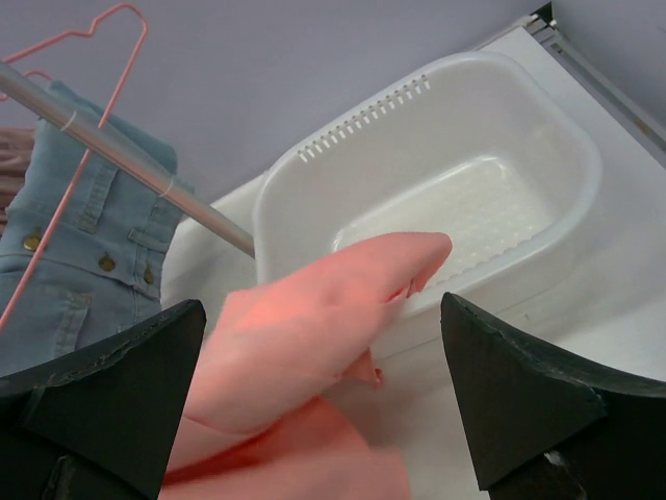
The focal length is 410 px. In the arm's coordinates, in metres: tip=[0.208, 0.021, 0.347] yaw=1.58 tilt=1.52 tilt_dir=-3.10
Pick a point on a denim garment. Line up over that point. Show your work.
Denim garment: pixel (94, 285)
Going straight down, the gripper lands at: (509, 455)
Gap right in the image: about -0.348 m
Gap up in the image: about 0.164 m
Image right, in the arm's axes = (cos(yaw), sin(yaw)) = (cos(1.58), sin(1.58)) = (-0.009, 1.000)
Image up, in the arm's axes = (-sin(yaw), cos(yaw)) = (-1.000, -0.009)
Move = gap right * image right + gap up * image up = -0.348 * (-0.009, 1.000) + 0.164 * (-1.000, -0.009) = (-0.161, -0.349) m
New position = tip + move = (0.208, 0.021) + (-0.161, -0.349) = (0.047, -0.328) m
Distance to move = sqrt((-0.161)^2 + (-0.349)^2) = 0.384 m
Lined up to begin with (within 0.02 m)? 0.384 >= 0.02, so no
